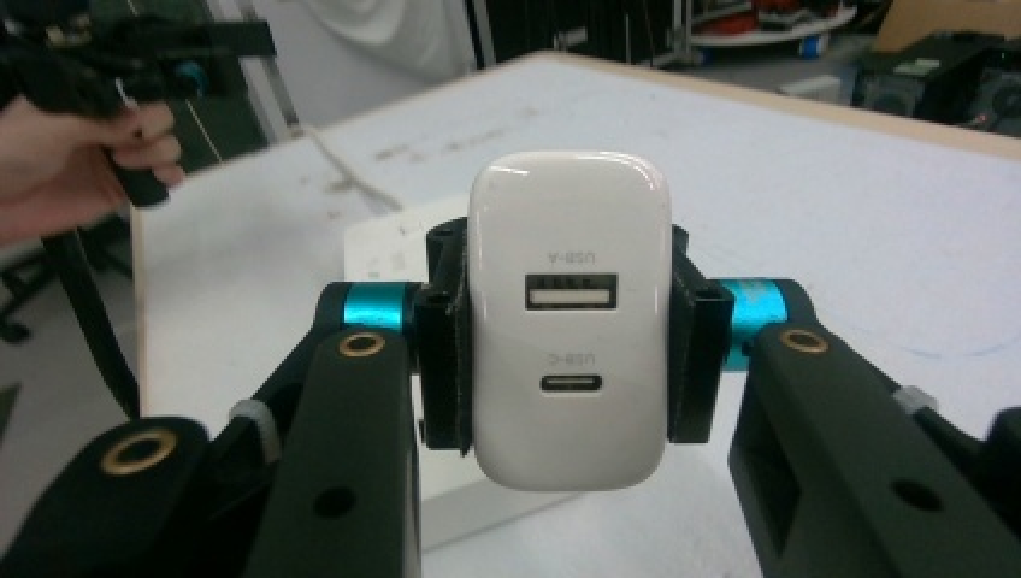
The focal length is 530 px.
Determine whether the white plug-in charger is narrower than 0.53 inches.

no

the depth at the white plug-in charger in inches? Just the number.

3.4

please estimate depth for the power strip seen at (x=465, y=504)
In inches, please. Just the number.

7.1

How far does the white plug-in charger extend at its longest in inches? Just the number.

2.3

